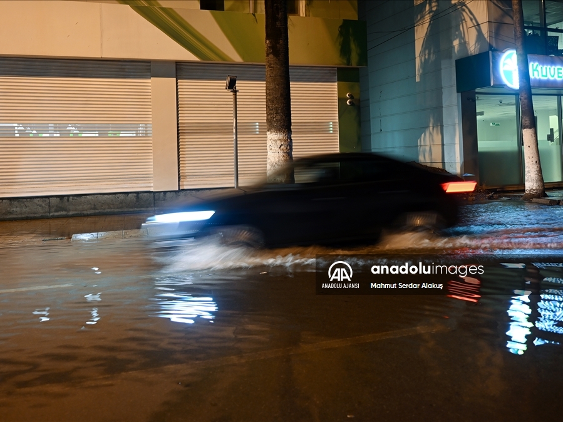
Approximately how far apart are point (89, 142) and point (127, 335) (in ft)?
39.4

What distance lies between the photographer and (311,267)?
7520 mm

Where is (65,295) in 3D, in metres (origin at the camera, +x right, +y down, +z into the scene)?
(-2.45, 0.96, 6.41)

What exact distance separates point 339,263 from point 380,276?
0.72m

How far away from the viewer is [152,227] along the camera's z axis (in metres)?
7.97

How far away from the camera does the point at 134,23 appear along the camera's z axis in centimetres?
1547

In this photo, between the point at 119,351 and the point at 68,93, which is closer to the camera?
the point at 119,351

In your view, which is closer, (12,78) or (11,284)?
(11,284)

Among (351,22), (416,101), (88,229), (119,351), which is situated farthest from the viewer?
(416,101)

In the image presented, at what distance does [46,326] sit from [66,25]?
11.9 meters

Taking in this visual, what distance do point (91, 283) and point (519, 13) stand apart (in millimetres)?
13804

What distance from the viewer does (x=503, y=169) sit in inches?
794

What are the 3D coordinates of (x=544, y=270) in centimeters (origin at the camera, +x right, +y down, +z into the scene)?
(333, 75, 732)

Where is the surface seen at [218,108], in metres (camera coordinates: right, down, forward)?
(-1.91, -3.10, 17.16)

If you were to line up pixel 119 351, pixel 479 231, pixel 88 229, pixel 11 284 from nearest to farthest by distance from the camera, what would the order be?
pixel 119 351, pixel 11 284, pixel 479 231, pixel 88 229

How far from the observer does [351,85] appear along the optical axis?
1862 centimetres

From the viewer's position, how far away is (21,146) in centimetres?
1521

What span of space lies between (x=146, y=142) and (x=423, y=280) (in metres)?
11.4

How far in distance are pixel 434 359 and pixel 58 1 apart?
47.0 feet

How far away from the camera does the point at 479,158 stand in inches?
777

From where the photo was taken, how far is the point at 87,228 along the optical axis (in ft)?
41.9

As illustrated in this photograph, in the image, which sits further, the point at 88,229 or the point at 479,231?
the point at 88,229

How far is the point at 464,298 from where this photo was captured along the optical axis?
599 cm
